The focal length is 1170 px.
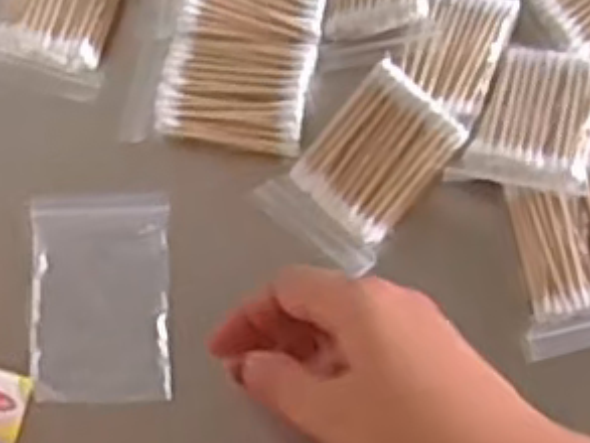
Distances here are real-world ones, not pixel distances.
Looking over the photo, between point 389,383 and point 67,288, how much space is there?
214 mm

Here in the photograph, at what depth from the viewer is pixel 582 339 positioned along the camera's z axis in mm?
539

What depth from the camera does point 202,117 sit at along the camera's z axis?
57.4 cm

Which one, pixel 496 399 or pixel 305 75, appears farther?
pixel 305 75

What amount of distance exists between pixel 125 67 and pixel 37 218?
8.8 centimetres

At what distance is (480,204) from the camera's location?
1.960ft

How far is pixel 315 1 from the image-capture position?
581mm

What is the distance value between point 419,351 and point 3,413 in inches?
9.13

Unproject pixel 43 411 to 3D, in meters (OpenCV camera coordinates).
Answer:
(-0.117, 0.088, 0.548)

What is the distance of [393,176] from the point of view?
1.812 ft

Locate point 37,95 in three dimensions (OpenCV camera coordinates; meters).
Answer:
(-0.131, -0.064, 0.593)

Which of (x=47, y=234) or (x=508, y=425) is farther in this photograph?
(x=47, y=234)

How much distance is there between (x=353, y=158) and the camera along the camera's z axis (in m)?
0.559

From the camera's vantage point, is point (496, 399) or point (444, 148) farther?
point (444, 148)

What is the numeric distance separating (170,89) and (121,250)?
8.3 centimetres

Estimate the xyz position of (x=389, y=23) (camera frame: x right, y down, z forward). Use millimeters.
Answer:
(47, -99, 576)

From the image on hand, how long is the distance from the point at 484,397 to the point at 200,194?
0.737ft

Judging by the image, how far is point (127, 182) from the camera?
57.6 centimetres

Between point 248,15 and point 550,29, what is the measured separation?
0.152m

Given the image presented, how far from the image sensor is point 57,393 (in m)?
0.547

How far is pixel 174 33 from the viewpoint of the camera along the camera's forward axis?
1.898 ft
